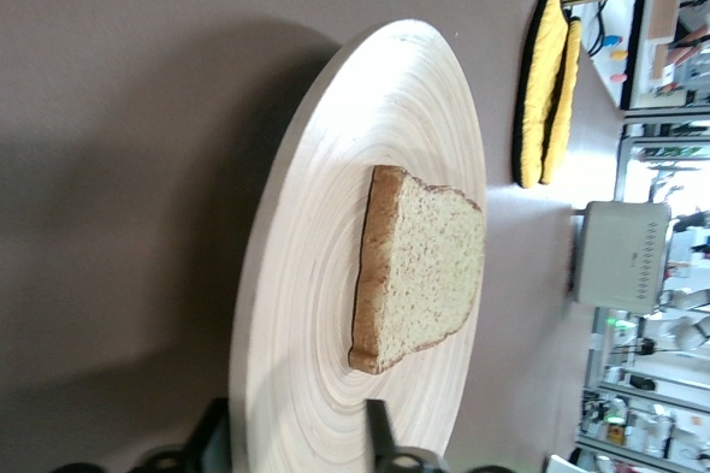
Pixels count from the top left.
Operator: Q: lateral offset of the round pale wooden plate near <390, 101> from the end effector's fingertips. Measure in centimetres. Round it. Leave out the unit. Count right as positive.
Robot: 4
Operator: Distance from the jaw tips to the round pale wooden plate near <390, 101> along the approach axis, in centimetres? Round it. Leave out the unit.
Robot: 10
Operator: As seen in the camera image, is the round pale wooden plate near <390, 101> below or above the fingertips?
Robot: above
